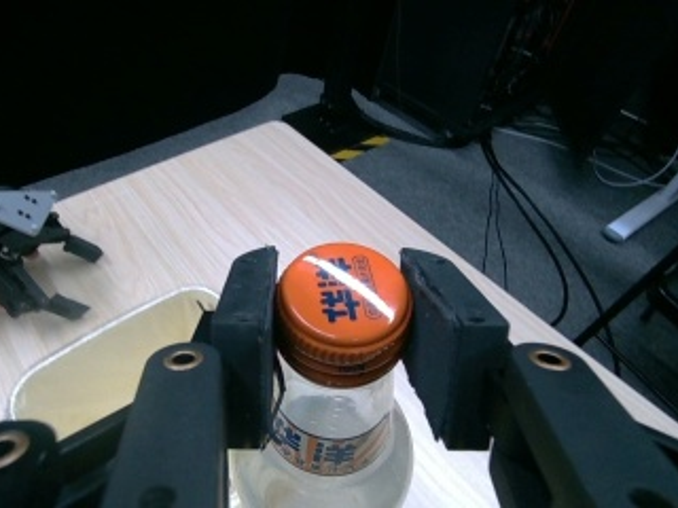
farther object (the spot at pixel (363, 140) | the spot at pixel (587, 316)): spot at pixel (363, 140)
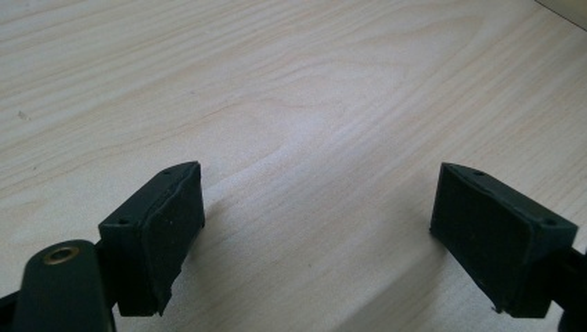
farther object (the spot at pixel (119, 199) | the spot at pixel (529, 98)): spot at pixel (529, 98)
